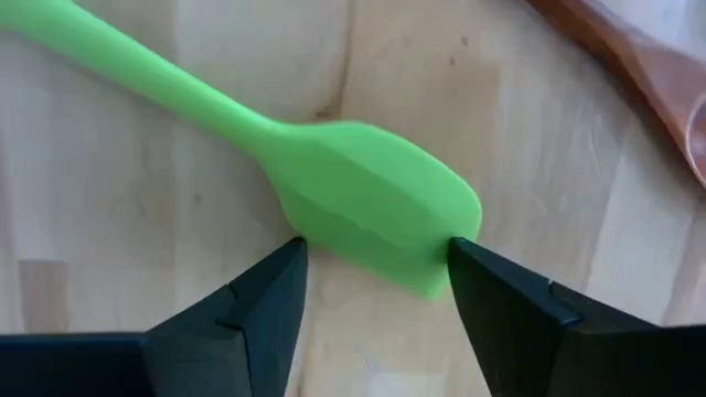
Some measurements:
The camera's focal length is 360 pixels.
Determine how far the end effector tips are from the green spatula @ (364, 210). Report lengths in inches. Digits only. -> 1.1
